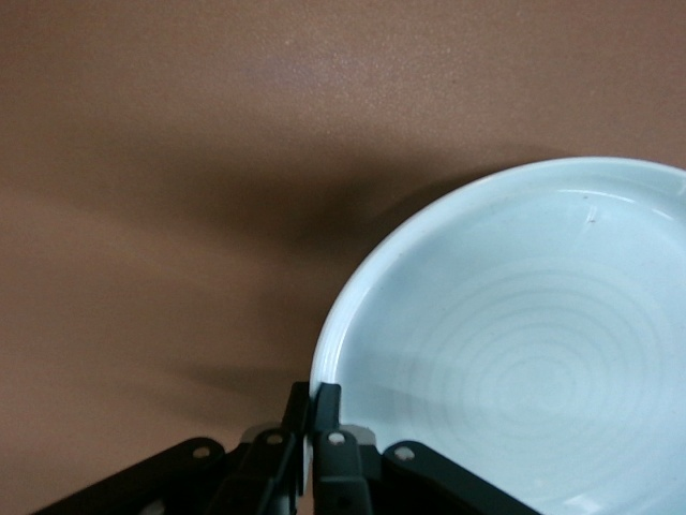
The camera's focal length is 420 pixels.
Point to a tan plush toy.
tan plush toy not visible

I want to know how far the pale light-blue plate at (x=515, y=355) is from the camera. Use inches. A rough figure will do. Digits only.
6

